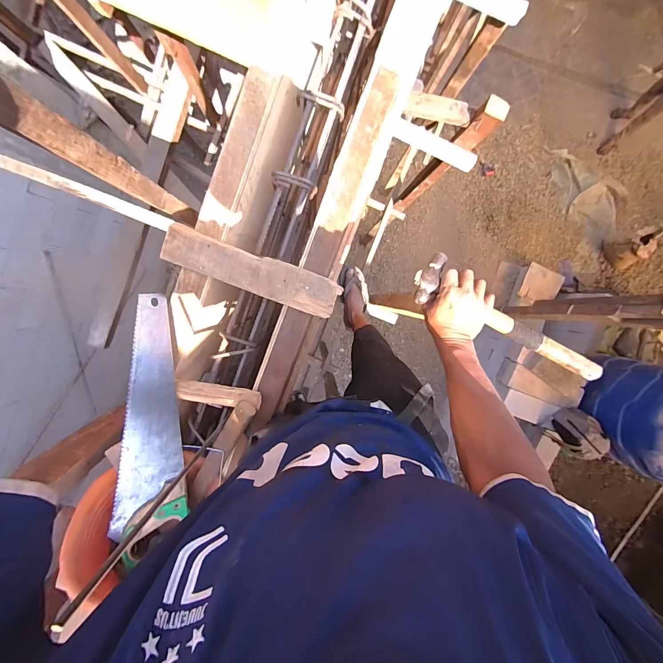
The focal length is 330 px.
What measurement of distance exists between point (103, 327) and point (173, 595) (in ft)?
7.455

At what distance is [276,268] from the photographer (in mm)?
644

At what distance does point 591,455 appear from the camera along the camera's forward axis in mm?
2219

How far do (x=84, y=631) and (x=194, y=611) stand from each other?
55 mm

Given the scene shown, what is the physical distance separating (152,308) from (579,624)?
68.5 centimetres

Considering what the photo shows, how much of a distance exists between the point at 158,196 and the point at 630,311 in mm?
2172

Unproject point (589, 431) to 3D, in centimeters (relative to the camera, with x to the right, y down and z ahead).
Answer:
(175.5, 68.3, 224.5)

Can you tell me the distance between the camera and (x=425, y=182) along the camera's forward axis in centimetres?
152.6

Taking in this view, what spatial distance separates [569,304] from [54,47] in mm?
3366

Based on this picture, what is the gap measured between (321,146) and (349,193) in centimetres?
13.0

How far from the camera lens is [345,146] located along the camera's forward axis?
640 mm

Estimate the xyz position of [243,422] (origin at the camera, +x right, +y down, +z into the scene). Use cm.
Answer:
(-16.5, 17.2, 62.1)

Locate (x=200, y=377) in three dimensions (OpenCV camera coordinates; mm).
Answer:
(-325, 113, 814)

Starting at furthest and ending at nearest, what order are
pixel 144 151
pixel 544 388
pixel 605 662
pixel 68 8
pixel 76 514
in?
pixel 544 388 > pixel 144 151 > pixel 68 8 > pixel 76 514 > pixel 605 662

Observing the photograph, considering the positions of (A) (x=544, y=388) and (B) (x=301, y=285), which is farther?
(A) (x=544, y=388)

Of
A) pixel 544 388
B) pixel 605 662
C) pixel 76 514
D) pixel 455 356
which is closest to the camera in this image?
pixel 605 662

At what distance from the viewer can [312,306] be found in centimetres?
65.1

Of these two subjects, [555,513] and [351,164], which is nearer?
[555,513]

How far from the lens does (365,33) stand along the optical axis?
0.661 m

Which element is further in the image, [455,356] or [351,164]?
[351,164]

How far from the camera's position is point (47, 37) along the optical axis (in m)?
1.795

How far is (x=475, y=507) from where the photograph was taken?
0.760ft

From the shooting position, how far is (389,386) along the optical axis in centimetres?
66.1
